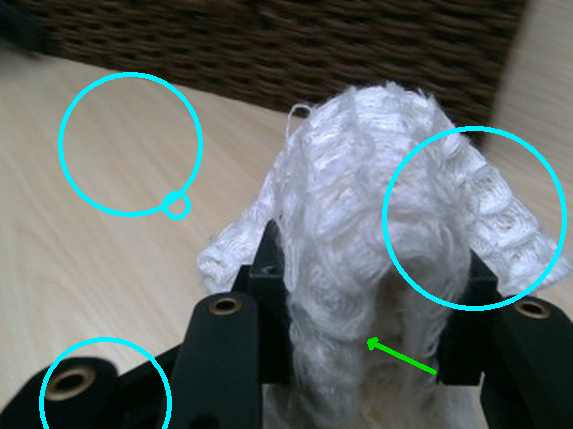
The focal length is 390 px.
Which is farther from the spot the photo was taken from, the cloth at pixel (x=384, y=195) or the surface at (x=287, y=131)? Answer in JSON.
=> {"value": "surface at (x=287, y=131)"}
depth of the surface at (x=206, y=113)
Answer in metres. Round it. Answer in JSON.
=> {"value_m": 0.28}
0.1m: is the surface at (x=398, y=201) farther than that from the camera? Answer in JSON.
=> {"value": false}
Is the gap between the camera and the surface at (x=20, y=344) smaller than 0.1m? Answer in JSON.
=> {"value": false}
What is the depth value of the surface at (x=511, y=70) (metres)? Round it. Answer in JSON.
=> {"value_m": 0.28}
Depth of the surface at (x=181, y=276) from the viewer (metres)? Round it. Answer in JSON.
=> {"value_m": 0.20}
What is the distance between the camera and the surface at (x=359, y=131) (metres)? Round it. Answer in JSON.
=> {"value_m": 0.08}
